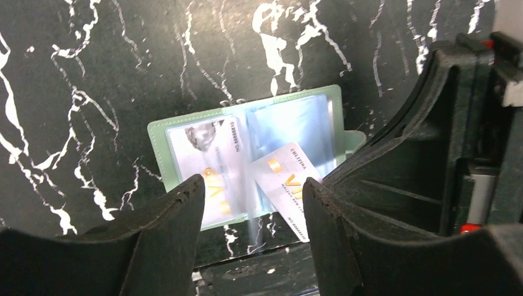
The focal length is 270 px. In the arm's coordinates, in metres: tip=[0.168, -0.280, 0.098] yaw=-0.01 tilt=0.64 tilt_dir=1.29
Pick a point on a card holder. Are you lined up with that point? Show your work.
Card holder: at (208, 143)
Going straight down, the gripper lands at: (235, 148)
Error right in the picture ≈ -0.022 m
Error up in the picture ≈ 0.005 m
Picture right, in the arm's axes = (cos(yaw), sin(yaw)) = (cos(-0.01), sin(-0.01)) = (1.000, -0.010)
Picture up, in the arm's axes = (-sin(yaw), cos(yaw)) = (0.010, 1.000)
Move = error right * picture right + error up * picture up = -0.022 * (1.000, -0.010) + 0.005 * (0.010, 1.000) = (-0.022, 0.005) m
Goal = tip + move = (0.168, -0.280) + (-0.022, 0.005) = (0.146, -0.275) m
Length of the move = sqrt((-0.022)^2 + 0.005^2) = 0.023 m
Lined up (within 0.02 m)? 0.023 >= 0.02, so no
